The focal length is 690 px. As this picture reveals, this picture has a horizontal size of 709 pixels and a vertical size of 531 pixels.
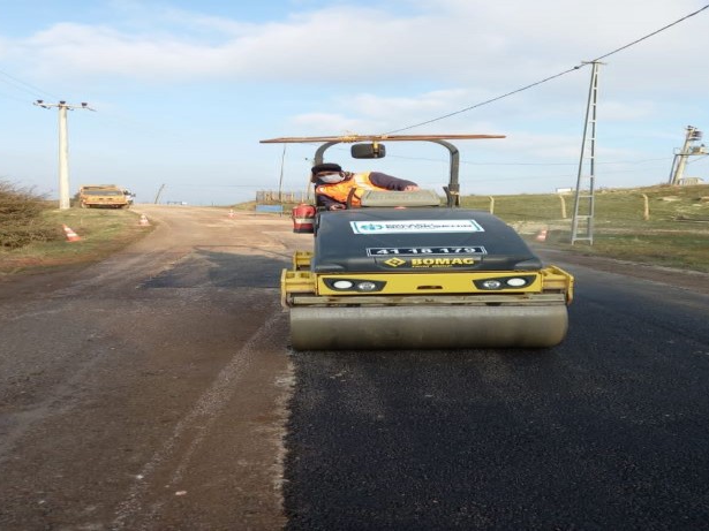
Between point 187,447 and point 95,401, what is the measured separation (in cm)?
128

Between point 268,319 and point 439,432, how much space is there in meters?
4.31

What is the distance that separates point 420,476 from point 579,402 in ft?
5.71

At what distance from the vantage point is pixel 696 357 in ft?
19.9

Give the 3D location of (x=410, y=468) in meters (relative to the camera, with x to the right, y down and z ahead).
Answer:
(0.30, 1.07, 3.62)

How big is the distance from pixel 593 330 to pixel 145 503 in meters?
5.37

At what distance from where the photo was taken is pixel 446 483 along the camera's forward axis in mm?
3419

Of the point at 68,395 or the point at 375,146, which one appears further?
the point at 375,146

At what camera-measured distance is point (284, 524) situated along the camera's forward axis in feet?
9.88

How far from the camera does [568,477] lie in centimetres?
347

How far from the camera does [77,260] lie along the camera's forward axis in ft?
50.6

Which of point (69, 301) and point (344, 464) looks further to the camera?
point (69, 301)

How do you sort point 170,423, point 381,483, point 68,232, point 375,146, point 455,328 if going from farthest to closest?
point 68,232, point 375,146, point 455,328, point 170,423, point 381,483

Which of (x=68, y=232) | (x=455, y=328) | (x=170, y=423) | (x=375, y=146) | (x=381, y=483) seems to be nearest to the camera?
(x=381, y=483)

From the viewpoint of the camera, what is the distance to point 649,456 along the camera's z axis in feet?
12.3

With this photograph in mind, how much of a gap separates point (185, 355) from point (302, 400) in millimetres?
1911

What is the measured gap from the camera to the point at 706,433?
4112mm

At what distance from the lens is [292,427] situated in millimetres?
4298

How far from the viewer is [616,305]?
8.97 meters

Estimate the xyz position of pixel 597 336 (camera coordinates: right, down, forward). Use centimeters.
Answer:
(247, 73, 692)

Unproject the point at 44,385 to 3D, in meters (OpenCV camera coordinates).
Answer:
(-2.38, 0.92, 5.32)

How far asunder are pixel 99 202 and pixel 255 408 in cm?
4145

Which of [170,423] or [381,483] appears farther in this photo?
[170,423]
